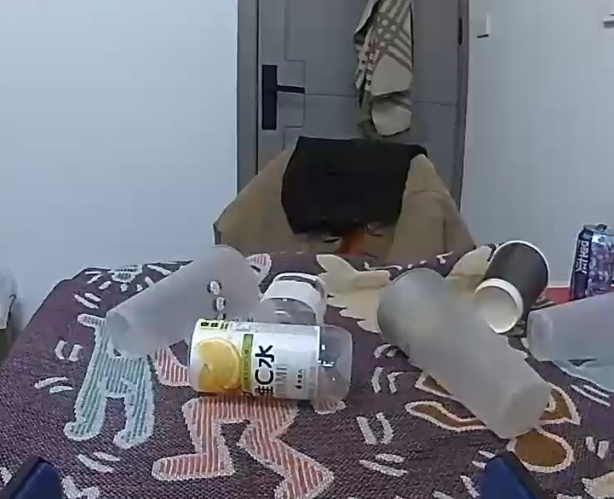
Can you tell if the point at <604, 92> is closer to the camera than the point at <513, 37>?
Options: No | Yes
Yes
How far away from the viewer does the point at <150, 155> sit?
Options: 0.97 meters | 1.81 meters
1.81 meters
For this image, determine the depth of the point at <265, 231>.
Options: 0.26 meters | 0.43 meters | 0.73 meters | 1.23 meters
1.23 meters
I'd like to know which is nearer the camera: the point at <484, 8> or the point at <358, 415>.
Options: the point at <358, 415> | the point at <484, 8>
the point at <358, 415>
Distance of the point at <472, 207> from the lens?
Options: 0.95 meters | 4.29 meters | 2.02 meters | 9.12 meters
2.02 meters
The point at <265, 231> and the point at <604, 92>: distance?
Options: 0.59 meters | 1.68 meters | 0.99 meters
0.99 meters
